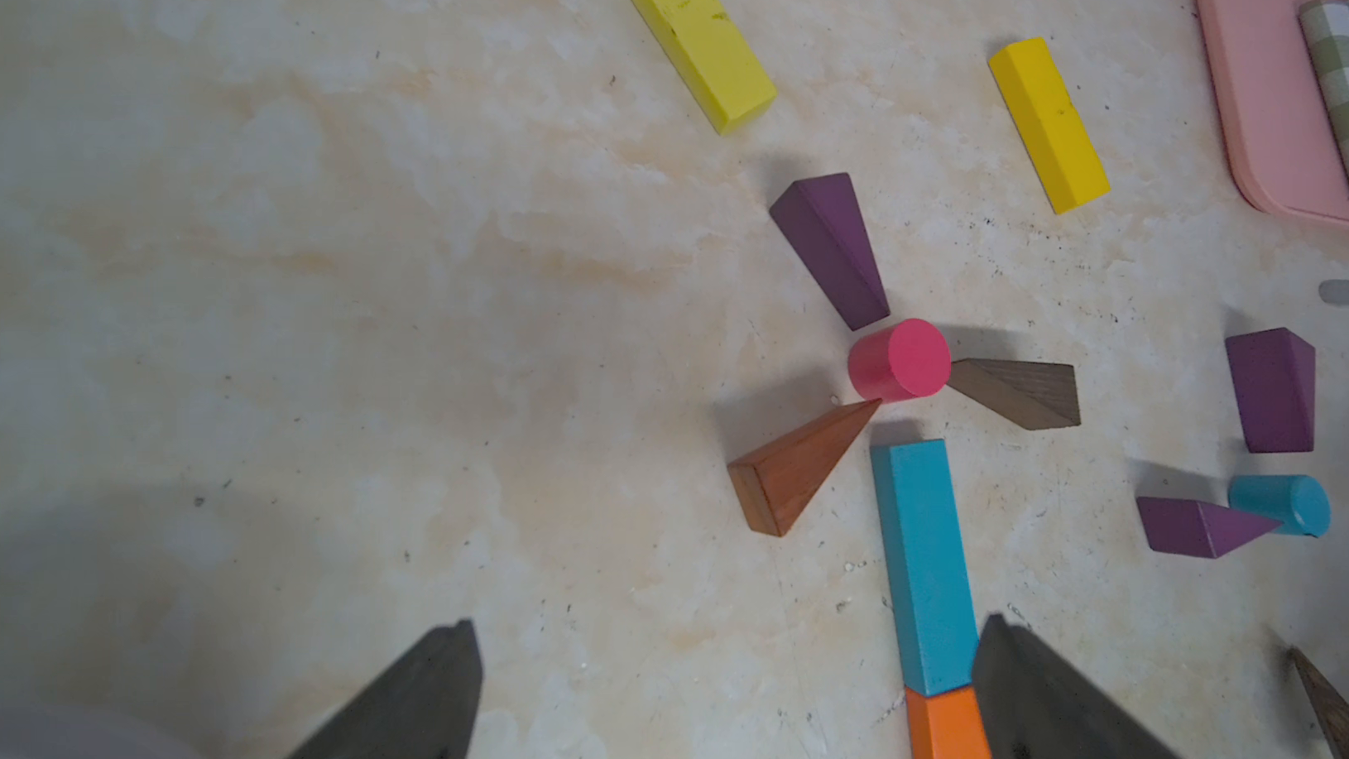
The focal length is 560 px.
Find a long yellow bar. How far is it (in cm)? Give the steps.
Location: (1026, 73)
Opposite edges: (1013, 44), (1084, 203)
Size in pixels = √((1084 - 1013)² + (203 - 44)²) = 174 px
Physical size ≈ 8.8 cm
Distance = focal length × physical size / size in pixels = 560 × 8.8 / 174 = 28.3 cm
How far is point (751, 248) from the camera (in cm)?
24.1
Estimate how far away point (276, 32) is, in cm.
19.6
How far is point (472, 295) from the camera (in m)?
0.200
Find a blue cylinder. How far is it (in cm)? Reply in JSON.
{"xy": [1285, 497], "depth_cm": 28.1}
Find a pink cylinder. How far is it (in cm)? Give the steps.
Location: (900, 362)
Opposite edges: (851, 380), (947, 348)
Size in pixels = √((947 - 851)² + (380 - 348)²) = 101 px
Physical size ≈ 4.0 cm
Distance = focal length × physical size / size in pixels = 560 × 4.0 / 101 = 22.2 cm
